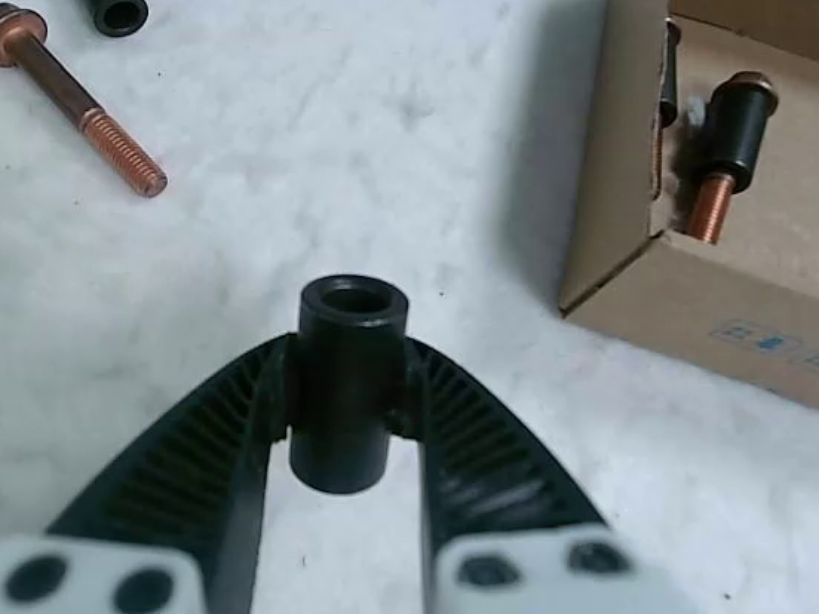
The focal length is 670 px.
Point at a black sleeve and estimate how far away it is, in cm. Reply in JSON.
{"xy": [350, 399], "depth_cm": 12.1}
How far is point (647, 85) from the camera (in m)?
0.19
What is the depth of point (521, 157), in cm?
21.9
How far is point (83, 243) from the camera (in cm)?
19.0
